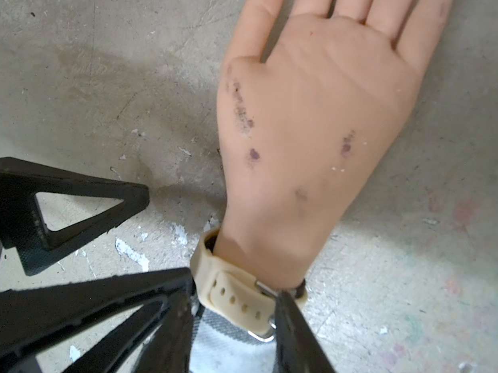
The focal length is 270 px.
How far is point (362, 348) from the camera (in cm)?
14.8
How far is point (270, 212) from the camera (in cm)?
11.7
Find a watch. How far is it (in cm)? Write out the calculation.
Position in the image: (231, 293)
Edge pixels: (212, 310), (251, 274)
Span in pixels = √((251 - 212)² + (310 - 274)²) = 53 px
Actual span ≈ 2.2 cm
Distance from the camera = focal length × actual span / span in pixels = 270 × 2.2 / 53 = 11.2 cm
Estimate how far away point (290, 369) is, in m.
0.08
